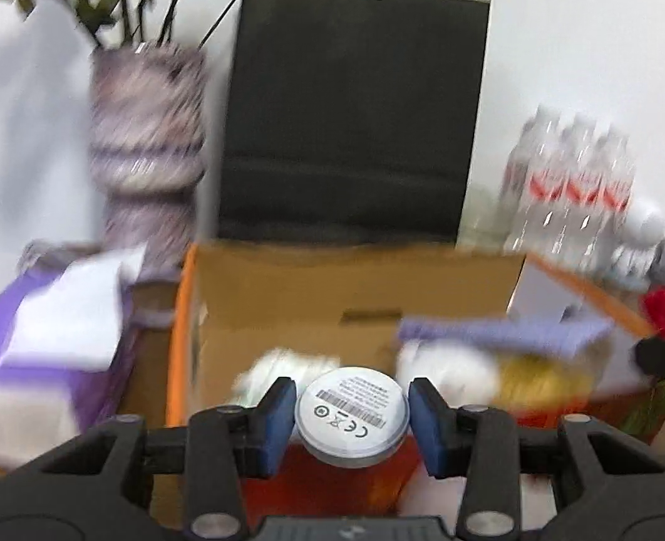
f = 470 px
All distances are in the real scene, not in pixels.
Q1. Work out how far point column 441, row 344 is from point column 109, row 170. No need to be exact. Write numbers in words.
A1. Three hundred fifty-two millimetres

Q2. Point column 552, row 85 is how far from point column 604, row 88? No need to be exact. Write numbers in words.
A2. Ninety-four millimetres

Q3. In this picture, how far from the camera is point column 604, row 88? No need to be exact. Write numbers in words.
A3. Five hundred sixty-one millimetres

Q4. Point column 156, row 334 vs point column 441, row 344: is the first one farther from the camera? Answer yes or no.
A4. Yes

Q5. How distant is point column 580, row 174 from point column 21, row 237? No need to be exact. Write numbers in words.
A5. Seven hundred seventy-six millimetres

Q6. Give me the range from the camera to point column 21, row 237. No need to be exact. Write numbers in words.
A6. Five hundred fifty-eight millimetres

Q7. Please tell me the depth of point column 580, row 174 as seen from the camera. No need to be exact. Write numbers in words.
A7. Five hundred fifty-two millimetres

Q8. Point column 552, row 85 is how far from the camera? No need to be exact. Write numbers in words.
A8. Five hundred fifty-six millimetres

